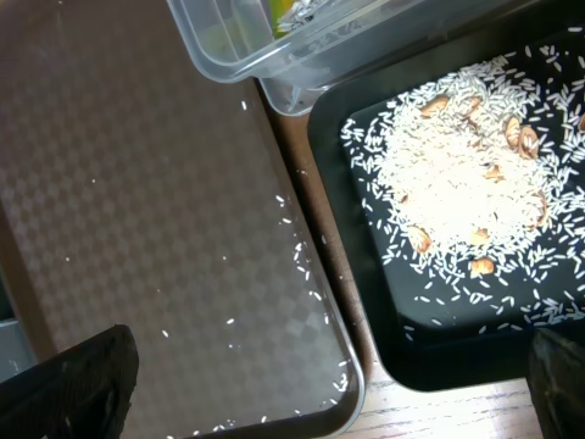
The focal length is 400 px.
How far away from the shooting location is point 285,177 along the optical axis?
0.921ft

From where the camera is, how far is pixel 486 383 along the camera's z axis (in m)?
0.219

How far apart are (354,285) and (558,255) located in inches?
5.15

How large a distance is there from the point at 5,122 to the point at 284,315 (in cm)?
30.8

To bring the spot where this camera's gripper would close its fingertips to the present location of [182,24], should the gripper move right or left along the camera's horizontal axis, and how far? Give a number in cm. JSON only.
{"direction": "left", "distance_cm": 5.8}

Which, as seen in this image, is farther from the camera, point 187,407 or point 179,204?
point 187,407

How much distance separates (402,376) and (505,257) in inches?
3.84

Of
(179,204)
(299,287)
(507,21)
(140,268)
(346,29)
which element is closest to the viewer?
(346,29)

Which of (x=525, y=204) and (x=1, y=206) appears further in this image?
(x=1, y=206)

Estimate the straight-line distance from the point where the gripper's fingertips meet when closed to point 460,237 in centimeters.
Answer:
18.0

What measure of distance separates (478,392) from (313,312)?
0.403ft

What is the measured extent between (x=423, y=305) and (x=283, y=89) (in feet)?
0.573

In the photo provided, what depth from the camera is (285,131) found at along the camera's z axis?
281mm

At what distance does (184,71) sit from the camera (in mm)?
302

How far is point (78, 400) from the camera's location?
79mm

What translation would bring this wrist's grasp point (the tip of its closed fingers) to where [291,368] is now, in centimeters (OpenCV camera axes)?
(-0.8, 7.9, 20.7)

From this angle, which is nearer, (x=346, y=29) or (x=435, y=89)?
(x=346, y=29)

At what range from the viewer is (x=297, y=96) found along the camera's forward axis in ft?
0.891

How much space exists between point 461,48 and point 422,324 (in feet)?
0.579

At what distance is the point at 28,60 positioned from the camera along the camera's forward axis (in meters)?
0.357

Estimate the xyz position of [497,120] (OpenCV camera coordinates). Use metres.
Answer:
(0.123, -0.060, 0.226)

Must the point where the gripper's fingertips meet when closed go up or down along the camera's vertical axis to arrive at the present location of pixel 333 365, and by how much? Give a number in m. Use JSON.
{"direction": "down", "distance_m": 0.072}

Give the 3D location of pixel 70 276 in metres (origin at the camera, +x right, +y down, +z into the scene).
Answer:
(-0.198, 0.051, 0.372)

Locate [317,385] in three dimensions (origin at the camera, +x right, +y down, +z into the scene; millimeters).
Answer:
(19, 125, 296)

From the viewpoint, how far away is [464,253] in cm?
24.4

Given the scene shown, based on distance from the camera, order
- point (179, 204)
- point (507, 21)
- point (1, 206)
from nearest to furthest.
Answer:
1. point (507, 21)
2. point (179, 204)
3. point (1, 206)

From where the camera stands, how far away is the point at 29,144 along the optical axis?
36.9cm
